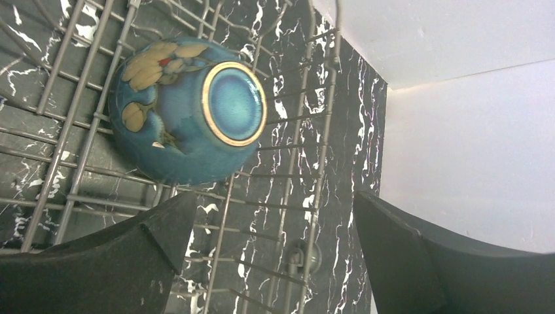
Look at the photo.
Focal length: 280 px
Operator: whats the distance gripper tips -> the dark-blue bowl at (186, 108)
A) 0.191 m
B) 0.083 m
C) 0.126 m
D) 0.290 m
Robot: B
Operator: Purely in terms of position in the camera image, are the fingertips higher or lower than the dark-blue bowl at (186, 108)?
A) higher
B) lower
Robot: B
